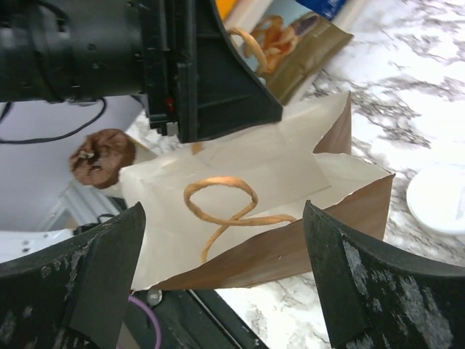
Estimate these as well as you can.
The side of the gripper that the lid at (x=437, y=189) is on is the right.
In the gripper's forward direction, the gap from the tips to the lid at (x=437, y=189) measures 14cm.
